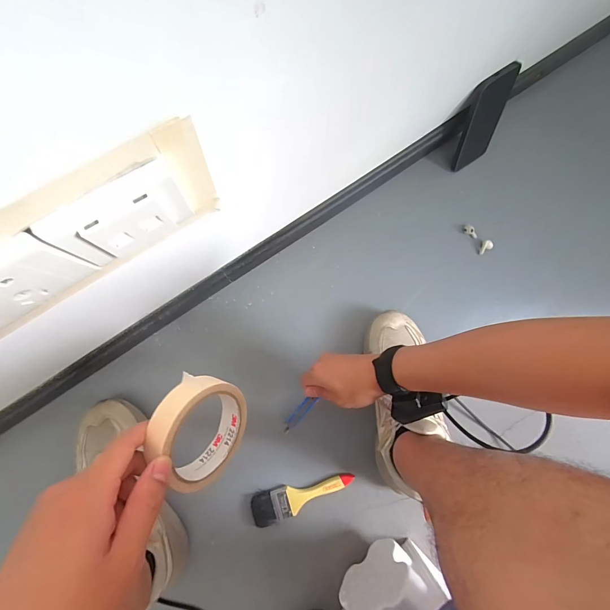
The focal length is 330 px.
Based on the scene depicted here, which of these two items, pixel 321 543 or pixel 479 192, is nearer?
pixel 321 543

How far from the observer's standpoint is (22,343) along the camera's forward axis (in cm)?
53.7

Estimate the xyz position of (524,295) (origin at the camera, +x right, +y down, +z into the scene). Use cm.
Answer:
(54.4, -2.3, 82.7)

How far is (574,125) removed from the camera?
79.5 centimetres

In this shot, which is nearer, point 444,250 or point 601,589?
point 601,589

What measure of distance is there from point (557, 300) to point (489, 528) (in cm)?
68.7

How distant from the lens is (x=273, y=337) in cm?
58.6

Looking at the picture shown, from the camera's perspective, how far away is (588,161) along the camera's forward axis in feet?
2.52

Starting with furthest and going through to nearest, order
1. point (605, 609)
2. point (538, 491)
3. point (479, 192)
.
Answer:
point (479, 192)
point (538, 491)
point (605, 609)

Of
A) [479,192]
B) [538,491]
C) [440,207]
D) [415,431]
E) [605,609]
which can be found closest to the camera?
[605,609]

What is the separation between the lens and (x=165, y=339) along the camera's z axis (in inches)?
22.42

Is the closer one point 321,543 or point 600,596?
point 600,596

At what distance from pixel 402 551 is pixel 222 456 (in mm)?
367

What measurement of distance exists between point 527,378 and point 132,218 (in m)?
0.33

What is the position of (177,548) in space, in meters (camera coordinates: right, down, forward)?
(-0.194, 0.371, 0.508)

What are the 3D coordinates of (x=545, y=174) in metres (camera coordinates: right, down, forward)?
(0.618, -0.334, 0.855)

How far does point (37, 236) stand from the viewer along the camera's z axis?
0.641 feet

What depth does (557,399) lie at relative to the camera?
26.7 centimetres

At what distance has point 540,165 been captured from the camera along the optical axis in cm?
85.8

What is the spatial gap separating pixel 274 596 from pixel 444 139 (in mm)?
813

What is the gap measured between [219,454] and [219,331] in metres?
0.28

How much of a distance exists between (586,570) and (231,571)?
57.3cm

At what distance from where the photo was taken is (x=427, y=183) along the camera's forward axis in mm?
621
